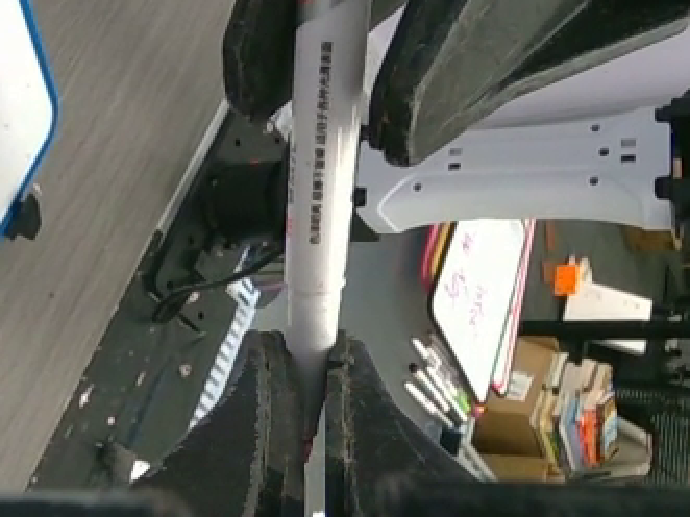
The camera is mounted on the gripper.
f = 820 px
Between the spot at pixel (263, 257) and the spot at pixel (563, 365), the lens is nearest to the spot at pixel (263, 257).
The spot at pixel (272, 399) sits 0.104 meters from the camera.
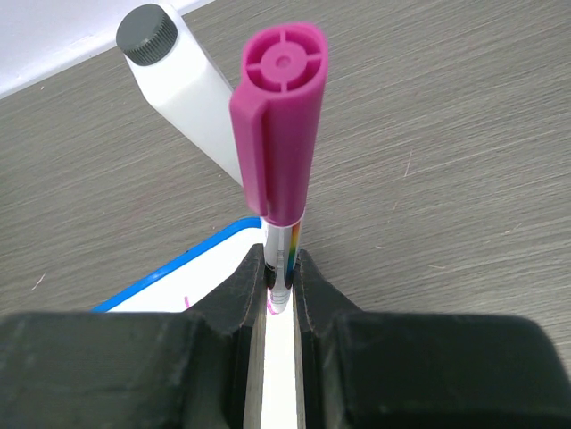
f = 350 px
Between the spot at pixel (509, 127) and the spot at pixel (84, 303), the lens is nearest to the spot at pixel (509, 127).
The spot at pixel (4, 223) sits 0.460 meters from the camera.
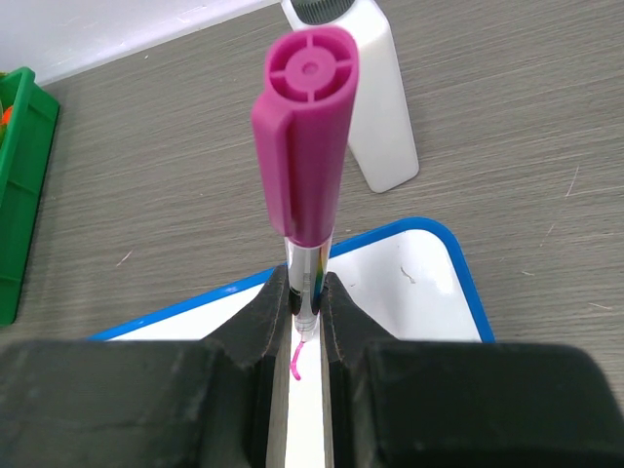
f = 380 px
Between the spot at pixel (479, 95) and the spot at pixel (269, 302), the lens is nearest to the spot at pixel (269, 302).
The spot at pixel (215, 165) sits 0.422 meters from the camera.
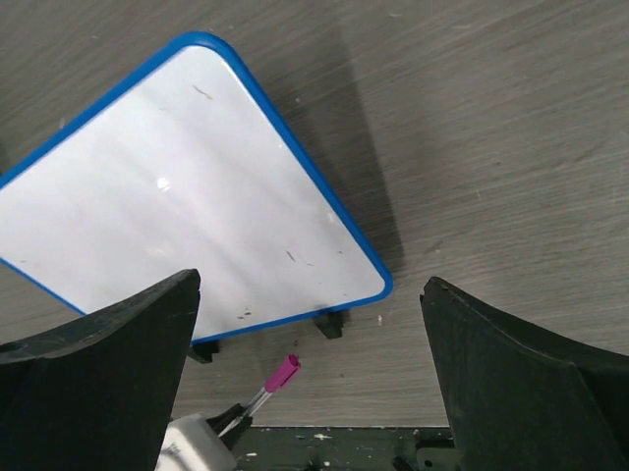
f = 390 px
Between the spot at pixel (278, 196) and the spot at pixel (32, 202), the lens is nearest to the spot at pixel (278, 196).
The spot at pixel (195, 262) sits 0.294 meters from the camera.
